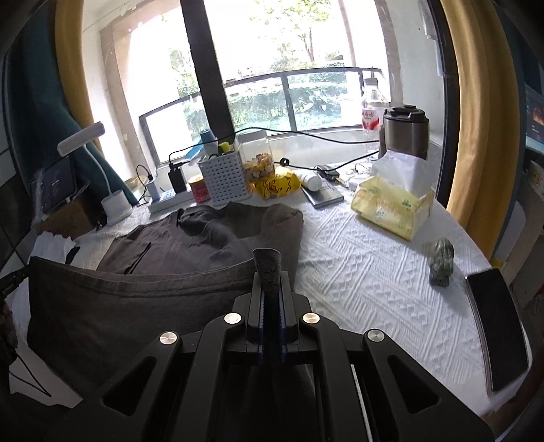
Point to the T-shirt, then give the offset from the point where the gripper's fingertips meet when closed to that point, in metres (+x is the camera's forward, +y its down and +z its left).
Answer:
(190, 237), offset (0.264, -0.006, 0.157)

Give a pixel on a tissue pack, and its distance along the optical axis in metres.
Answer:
[393, 206], 0.271 metres

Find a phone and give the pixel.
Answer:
(495, 326)

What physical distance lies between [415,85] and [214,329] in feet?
7.430

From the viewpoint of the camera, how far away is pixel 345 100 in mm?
1749

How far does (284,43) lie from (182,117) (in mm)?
1235

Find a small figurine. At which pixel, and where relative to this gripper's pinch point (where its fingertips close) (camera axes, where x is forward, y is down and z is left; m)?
[441,261], offset (0.045, 0.008, -0.193)

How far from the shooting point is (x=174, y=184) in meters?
0.533

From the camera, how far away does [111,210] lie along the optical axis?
0.553 m

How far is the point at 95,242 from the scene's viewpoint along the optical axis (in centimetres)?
46.8

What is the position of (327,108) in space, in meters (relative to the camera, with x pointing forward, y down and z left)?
(1.816, -1.124, -0.581)

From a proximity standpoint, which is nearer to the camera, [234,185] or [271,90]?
[234,185]

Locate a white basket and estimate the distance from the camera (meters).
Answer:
(223,177), 0.449 meters

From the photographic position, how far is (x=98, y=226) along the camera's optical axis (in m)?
0.525

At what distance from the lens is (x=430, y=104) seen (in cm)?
127.1

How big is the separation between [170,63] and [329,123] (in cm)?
174.3

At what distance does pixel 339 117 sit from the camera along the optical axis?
1867 mm

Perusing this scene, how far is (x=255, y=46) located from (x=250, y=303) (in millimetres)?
2138

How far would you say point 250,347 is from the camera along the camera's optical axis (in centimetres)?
6.4

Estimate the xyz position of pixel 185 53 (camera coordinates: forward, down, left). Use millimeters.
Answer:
(1416, -1630, 814)

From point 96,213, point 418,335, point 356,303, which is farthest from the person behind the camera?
point 96,213

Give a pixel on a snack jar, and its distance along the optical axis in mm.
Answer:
[257,159], 437 mm

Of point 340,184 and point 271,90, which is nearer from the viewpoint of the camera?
point 340,184
